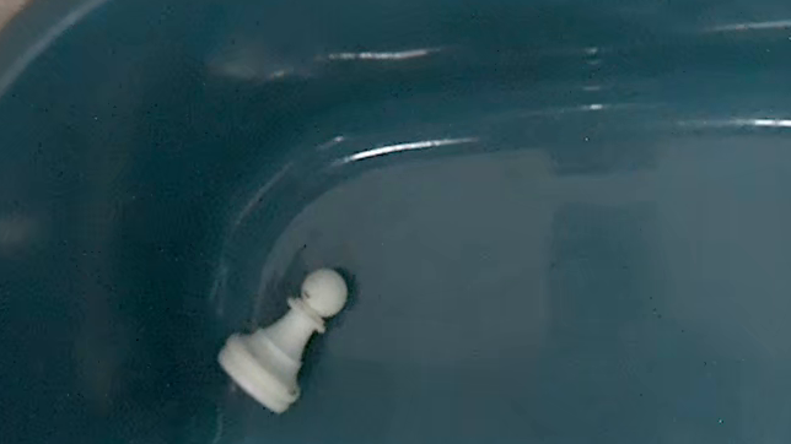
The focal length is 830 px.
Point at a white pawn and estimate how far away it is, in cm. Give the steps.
Position in the image: (259, 357)
Opposite edges: (242, 389), (346, 285)
Apparent size = sqrt((346 - 242)^2 + (389 - 285)^2) = 147 px
Real size ≈ 2.5 cm
Depth = focal length * real size / apparent size = 830 * 2.5 / 147 = 14.1 cm
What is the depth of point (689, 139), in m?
0.14
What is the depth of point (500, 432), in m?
0.15
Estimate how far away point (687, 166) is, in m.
0.14
